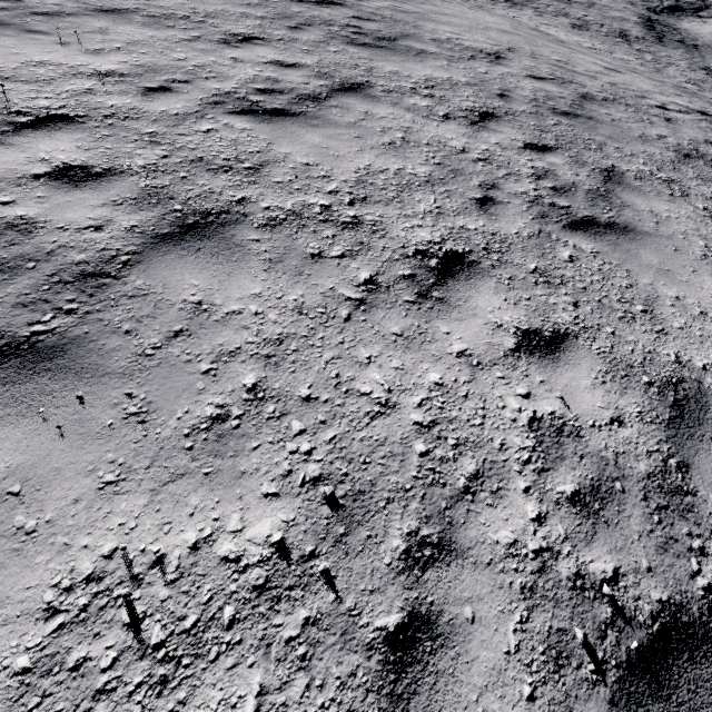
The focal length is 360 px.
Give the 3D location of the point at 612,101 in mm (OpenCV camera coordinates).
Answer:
(5819, -5768, 8078)

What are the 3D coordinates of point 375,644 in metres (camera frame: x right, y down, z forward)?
(0.09, 1.26, 1.55)

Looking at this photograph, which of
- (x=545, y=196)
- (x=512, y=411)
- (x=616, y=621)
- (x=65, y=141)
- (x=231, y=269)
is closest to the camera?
(x=616, y=621)

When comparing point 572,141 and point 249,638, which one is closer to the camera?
point 249,638

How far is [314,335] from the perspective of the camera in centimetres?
250

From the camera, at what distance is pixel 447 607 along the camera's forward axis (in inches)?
66.4

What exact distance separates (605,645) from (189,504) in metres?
2.14

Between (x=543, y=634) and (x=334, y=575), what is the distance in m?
1.04

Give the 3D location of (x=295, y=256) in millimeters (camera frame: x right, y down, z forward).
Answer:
(-500, -821, 2936)

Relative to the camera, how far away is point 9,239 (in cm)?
250

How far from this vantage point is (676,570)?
2.01 meters

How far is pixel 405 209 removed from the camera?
366 centimetres

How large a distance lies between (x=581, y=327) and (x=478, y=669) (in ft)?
8.70

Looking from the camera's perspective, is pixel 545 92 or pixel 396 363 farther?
pixel 545 92

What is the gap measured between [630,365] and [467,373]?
1515 millimetres

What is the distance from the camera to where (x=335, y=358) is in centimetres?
242

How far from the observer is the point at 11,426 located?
1.82m

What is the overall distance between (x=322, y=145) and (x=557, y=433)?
12.7 ft

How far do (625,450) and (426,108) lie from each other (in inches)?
214

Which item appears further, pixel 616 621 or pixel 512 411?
pixel 512 411

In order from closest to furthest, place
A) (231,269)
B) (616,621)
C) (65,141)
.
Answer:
(616,621)
(231,269)
(65,141)

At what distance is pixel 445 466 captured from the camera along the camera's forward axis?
210 cm

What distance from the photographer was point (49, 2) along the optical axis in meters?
5.47
